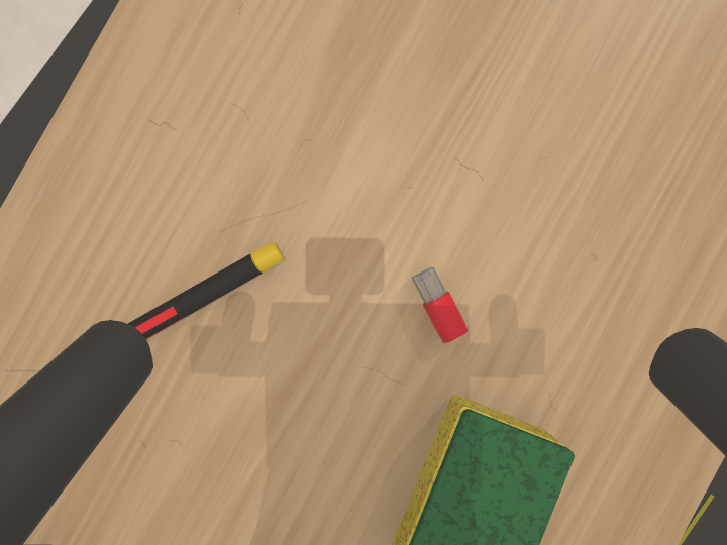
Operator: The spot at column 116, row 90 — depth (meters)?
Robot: Around 0.203m.
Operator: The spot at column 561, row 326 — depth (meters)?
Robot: Around 0.216m.
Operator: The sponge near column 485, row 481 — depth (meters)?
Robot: Around 0.186m.
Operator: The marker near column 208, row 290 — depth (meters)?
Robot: Around 0.195m.
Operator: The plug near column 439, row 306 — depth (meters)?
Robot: Around 0.201m.
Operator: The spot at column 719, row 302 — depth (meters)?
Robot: Around 0.220m.
